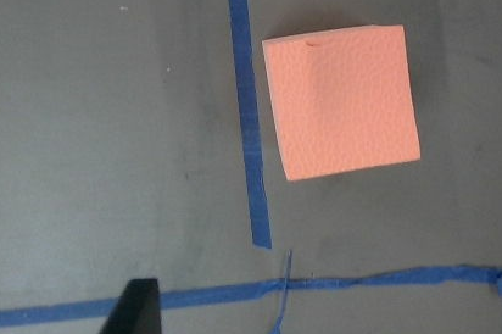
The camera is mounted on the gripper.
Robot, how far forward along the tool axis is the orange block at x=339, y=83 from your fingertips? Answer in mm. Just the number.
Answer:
89
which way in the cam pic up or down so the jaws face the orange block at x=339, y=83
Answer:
up
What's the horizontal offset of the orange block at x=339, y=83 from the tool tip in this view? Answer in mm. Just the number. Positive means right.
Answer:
+10
